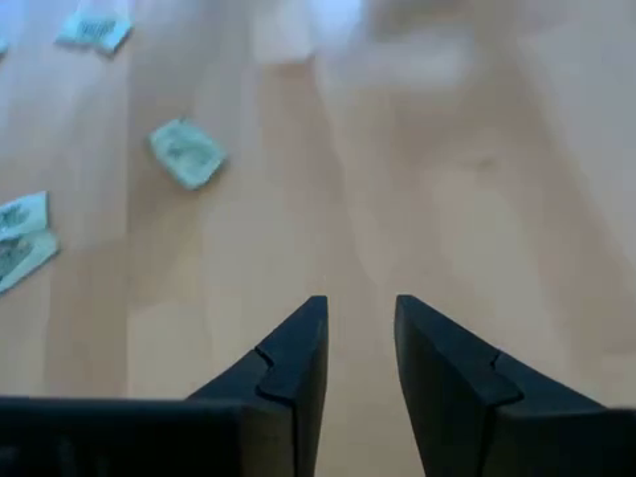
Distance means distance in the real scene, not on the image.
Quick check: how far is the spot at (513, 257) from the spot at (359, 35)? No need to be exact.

20 centimeters

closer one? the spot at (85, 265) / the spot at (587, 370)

the spot at (587, 370)

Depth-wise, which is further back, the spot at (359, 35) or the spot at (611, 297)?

the spot at (359, 35)

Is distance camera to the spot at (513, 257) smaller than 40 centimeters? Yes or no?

yes

